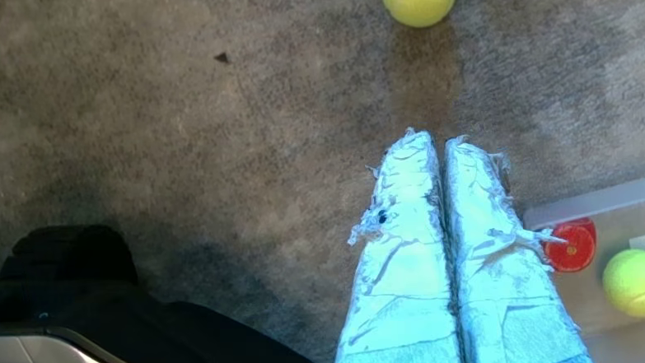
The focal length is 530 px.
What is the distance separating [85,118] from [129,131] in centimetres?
4.7

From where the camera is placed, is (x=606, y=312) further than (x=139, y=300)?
Yes

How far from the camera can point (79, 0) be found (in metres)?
0.551

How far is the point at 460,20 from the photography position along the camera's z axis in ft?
1.617

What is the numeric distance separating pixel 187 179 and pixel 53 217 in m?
0.156

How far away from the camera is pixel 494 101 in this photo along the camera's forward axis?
50.3 centimetres

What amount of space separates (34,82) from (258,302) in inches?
12.55

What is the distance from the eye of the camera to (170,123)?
563 millimetres

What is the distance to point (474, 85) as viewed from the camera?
503mm

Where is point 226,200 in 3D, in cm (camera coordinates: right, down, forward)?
(-9.7, 2.0, 57.2)

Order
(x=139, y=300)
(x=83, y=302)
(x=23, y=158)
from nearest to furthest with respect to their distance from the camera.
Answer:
(x=83, y=302)
(x=139, y=300)
(x=23, y=158)

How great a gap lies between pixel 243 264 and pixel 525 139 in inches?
12.65

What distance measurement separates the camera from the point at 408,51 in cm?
50.7

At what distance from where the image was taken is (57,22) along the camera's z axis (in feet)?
1.834

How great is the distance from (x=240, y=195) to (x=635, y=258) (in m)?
0.396

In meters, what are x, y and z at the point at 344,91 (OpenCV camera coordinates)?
(0.023, -0.088, 0.526)

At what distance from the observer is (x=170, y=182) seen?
0.577 meters

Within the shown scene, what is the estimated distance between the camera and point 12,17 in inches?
22.25

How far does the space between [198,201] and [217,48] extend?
15.8 cm

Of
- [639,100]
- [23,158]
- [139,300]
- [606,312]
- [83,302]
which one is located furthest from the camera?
[23,158]

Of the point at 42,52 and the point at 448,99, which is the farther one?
the point at 42,52

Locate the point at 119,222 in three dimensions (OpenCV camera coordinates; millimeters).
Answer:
(-213, 44, 597)
